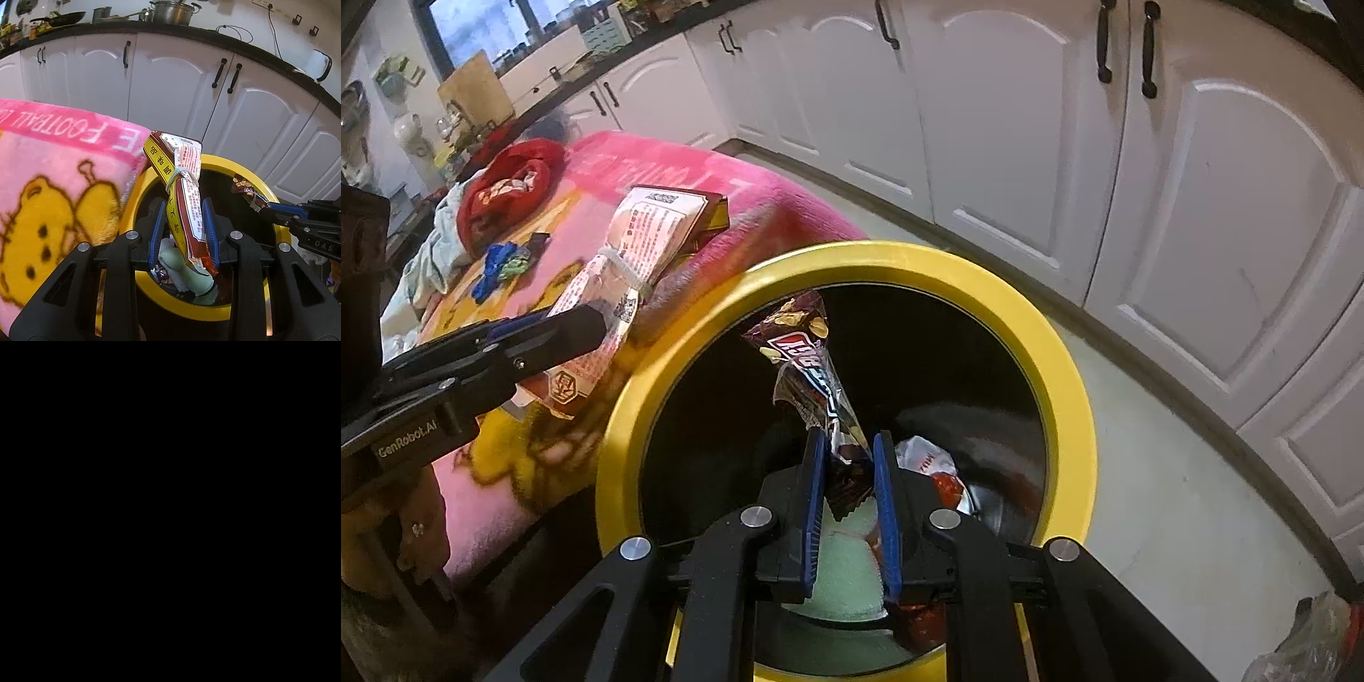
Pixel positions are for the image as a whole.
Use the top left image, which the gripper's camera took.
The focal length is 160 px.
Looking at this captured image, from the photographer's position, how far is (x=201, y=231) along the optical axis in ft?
0.315

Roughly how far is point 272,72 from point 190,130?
444 mm

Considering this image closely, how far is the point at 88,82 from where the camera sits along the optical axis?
69.2cm

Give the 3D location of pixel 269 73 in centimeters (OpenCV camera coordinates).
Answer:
(34.7, -34.9, 42.0)

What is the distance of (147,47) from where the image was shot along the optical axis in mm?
502

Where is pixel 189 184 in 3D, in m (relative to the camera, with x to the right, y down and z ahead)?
(0.014, 0.010, 0.116)

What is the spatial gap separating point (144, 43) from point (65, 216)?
2.150 ft

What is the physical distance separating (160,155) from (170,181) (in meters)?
0.024

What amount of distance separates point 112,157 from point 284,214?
217 mm

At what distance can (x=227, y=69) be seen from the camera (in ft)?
1.562

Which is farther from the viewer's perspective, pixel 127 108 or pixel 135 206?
pixel 127 108

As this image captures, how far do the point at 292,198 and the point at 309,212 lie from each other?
0.850m

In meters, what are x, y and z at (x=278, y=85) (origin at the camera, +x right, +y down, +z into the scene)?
(0.393, -0.312, 0.435)

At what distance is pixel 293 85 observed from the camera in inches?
16.00

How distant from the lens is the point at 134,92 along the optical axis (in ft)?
2.190

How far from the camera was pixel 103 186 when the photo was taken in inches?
6.37

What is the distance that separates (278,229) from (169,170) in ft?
0.748

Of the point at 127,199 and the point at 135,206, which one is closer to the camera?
the point at 127,199

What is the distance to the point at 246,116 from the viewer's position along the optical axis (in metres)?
0.575

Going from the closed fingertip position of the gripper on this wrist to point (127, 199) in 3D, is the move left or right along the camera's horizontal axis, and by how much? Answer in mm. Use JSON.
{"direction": "left", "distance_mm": 59}

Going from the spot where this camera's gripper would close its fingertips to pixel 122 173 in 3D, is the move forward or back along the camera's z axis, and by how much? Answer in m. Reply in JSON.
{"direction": "forward", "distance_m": 0.051}

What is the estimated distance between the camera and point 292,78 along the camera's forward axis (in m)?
0.382

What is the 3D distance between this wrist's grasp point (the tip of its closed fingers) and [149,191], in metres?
0.124

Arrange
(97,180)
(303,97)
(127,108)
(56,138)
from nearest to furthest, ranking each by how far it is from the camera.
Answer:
1. (97,180)
2. (56,138)
3. (303,97)
4. (127,108)

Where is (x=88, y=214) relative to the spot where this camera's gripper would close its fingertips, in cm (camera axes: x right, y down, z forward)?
(-8.8, 1.1, 0.7)

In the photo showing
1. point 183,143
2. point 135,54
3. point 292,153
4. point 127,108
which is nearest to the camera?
point 183,143

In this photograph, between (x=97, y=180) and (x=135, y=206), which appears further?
(x=135, y=206)
